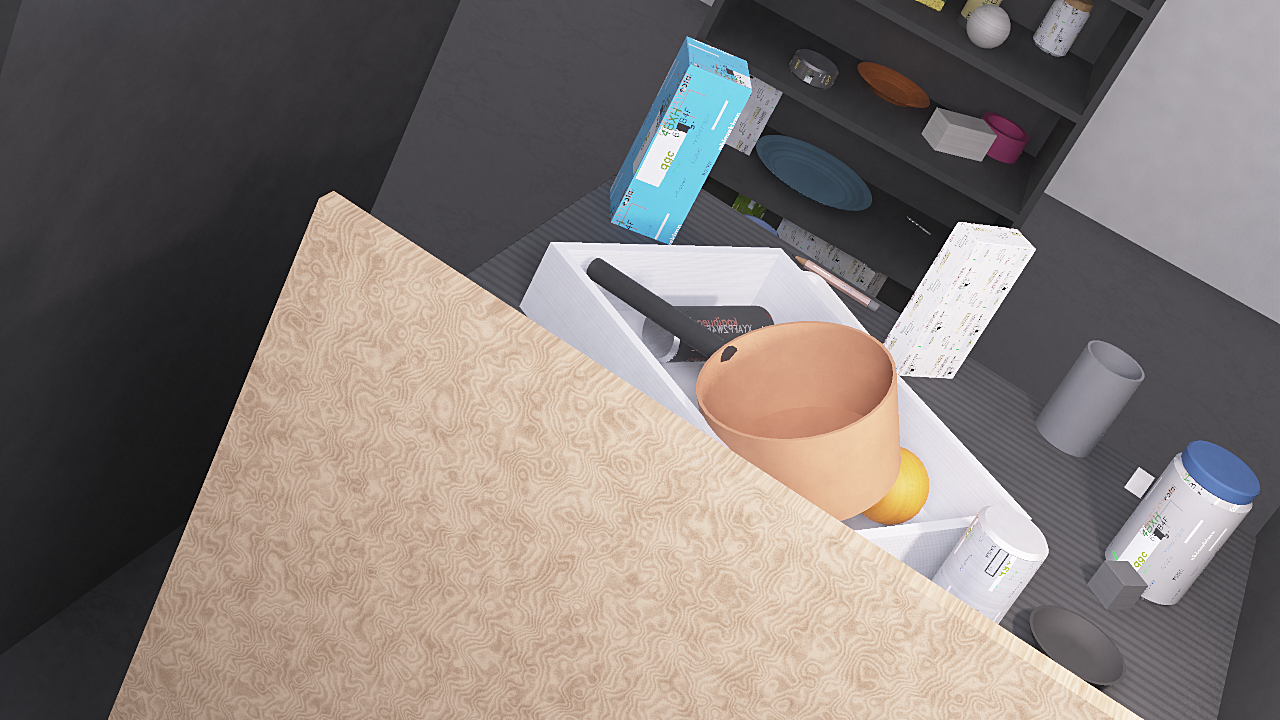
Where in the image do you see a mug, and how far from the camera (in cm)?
[1089,398], 194.9 cm

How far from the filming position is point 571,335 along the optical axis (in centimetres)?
168.4

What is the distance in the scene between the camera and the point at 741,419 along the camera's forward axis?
1.682 meters

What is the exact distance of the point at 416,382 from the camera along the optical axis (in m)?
1.348

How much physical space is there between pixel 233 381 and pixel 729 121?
2.350 feet

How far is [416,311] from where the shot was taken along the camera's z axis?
1.327 m

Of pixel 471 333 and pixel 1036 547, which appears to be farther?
pixel 1036 547

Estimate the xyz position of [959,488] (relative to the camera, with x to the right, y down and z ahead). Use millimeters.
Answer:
(294, 118, 1722)

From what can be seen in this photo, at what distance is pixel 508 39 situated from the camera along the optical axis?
402.1 cm

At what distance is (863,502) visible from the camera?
5.152ft

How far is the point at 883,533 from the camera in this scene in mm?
1548

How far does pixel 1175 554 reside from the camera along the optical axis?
1766mm

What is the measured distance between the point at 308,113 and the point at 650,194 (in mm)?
369

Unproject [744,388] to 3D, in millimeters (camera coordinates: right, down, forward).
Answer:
(93, 25, 1670)

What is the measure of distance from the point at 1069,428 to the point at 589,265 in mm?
578

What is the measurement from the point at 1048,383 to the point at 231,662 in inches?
101.33

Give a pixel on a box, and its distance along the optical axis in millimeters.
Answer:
(679, 141), 1905 millimeters

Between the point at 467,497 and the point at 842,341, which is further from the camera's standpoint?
the point at 842,341

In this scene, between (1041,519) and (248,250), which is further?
(248,250)
